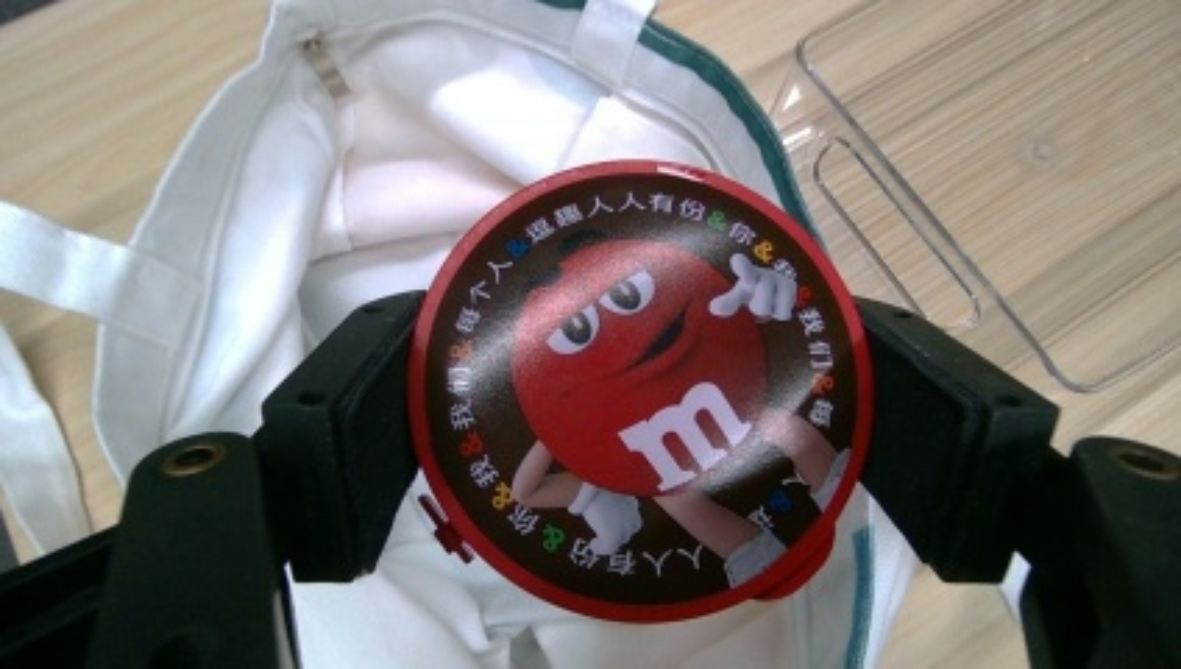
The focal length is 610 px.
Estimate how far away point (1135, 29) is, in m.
0.317
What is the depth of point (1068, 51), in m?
0.314
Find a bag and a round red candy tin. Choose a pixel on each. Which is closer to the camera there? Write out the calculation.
Bag: at (410, 104), depth ≈ 26.6 cm
Round red candy tin: at (642, 400), depth ≈ 8.4 cm
Compare the depths: 8.4 < 26.6
Answer: round red candy tin
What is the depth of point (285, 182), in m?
0.234
